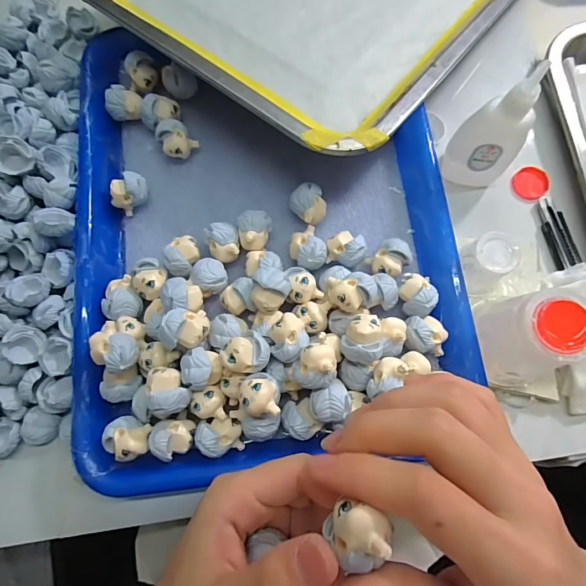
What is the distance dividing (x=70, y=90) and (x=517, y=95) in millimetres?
314

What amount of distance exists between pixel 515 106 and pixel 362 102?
9.4 centimetres

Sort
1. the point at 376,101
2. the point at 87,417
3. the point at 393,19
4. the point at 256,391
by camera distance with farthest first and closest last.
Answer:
the point at 393,19
the point at 376,101
the point at 87,417
the point at 256,391

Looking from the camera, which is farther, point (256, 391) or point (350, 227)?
point (350, 227)

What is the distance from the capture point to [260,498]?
161 mm

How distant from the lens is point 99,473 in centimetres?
21.9

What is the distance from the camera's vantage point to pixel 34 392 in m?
0.239

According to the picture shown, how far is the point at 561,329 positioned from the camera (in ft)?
0.638

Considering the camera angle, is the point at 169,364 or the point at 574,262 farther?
the point at 574,262

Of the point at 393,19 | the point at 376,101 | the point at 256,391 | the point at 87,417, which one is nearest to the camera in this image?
the point at 256,391

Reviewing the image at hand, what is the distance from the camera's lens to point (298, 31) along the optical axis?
276 millimetres

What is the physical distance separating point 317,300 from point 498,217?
0.156 m

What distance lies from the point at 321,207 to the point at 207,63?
0.118 meters

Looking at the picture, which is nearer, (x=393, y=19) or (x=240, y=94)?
(x=240, y=94)

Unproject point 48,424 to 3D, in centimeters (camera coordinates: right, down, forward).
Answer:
(-15.6, 8.4, 24.1)

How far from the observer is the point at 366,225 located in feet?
0.904

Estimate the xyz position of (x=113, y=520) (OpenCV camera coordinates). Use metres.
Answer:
(-0.115, 0.146, 0.242)

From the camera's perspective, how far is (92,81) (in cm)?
28.5

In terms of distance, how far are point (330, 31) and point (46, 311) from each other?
28.1 centimetres

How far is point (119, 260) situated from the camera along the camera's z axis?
0.895ft

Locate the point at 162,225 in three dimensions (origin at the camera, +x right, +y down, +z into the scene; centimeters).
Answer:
(-9.7, -5.0, 27.8)

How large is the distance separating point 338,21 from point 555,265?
0.240m

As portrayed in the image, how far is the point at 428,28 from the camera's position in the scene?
289mm
